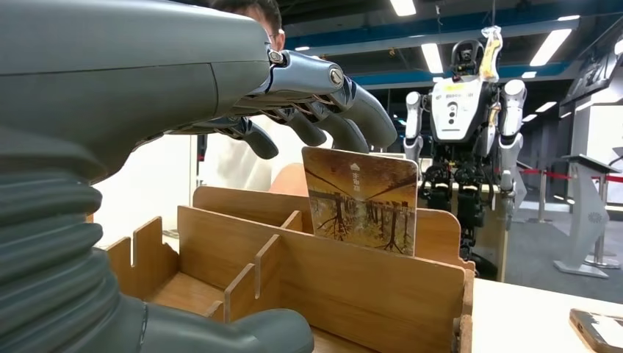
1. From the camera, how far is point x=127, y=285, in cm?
Roughly 20.5 centimetres.
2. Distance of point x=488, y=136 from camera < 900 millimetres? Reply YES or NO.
NO
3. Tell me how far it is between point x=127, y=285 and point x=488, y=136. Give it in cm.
Around 201.5 centimetres.
